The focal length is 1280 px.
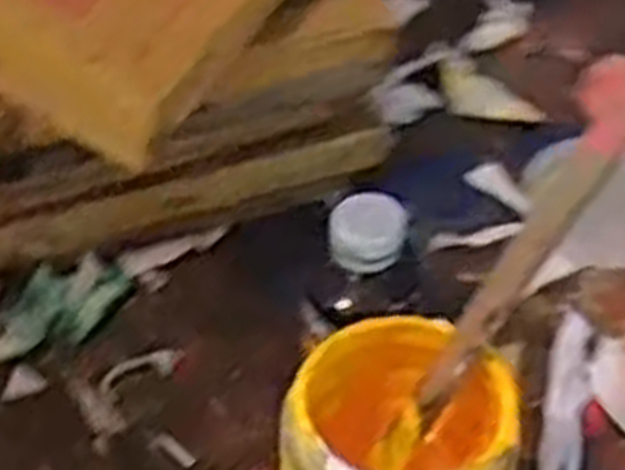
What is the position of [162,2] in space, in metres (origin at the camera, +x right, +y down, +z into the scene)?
(-0.069, -0.106, 0.596)

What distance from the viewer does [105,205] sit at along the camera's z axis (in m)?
0.720

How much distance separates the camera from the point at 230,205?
2.457ft

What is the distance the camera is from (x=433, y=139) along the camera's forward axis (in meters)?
0.800

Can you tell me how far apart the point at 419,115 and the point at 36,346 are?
0.278m

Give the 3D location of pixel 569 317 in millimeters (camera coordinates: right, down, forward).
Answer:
(138, 45, 697)

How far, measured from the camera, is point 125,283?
712 mm

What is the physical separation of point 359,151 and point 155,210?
125mm

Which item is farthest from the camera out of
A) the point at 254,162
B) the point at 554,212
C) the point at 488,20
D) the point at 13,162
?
the point at 488,20

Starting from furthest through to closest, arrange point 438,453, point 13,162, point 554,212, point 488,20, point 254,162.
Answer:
point 488,20
point 254,162
point 13,162
point 438,453
point 554,212

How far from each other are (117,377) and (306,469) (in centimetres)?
21.0

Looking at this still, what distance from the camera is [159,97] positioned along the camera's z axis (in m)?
0.573

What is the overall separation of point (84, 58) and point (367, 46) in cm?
16.3

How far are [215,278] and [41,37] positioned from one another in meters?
0.206

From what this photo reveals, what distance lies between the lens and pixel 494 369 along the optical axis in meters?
0.511

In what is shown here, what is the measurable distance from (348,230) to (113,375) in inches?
6.69

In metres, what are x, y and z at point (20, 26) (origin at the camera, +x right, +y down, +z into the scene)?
(-0.129, -0.092, 0.572)

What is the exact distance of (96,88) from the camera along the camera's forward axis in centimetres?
57.5

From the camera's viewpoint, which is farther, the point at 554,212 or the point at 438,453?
the point at 438,453

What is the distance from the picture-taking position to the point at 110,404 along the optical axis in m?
0.665

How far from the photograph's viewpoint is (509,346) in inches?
27.40

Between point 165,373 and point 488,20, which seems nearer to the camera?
point 165,373
